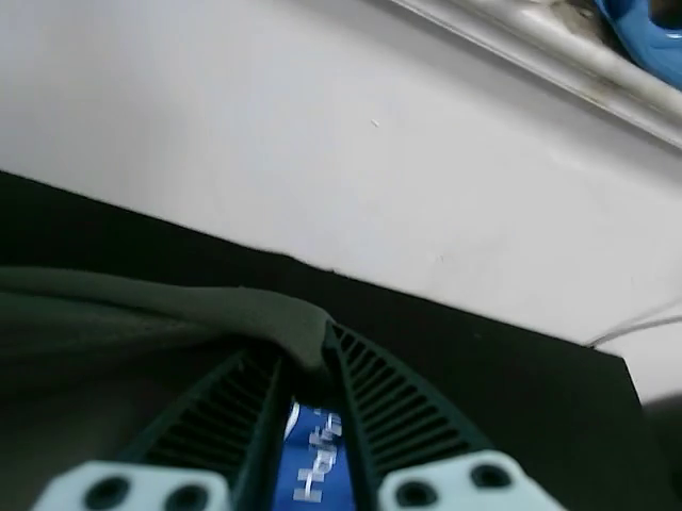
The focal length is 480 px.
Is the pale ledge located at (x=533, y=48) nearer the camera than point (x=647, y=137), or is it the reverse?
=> pale ledge located at (x=533, y=48)
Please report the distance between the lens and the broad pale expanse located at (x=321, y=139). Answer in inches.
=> 14.7
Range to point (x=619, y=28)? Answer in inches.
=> 11.8
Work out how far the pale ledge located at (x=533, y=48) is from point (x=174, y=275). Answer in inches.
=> 11.9
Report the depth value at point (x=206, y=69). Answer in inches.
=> 13.0
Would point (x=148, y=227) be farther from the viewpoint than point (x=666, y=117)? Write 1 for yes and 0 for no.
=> 1
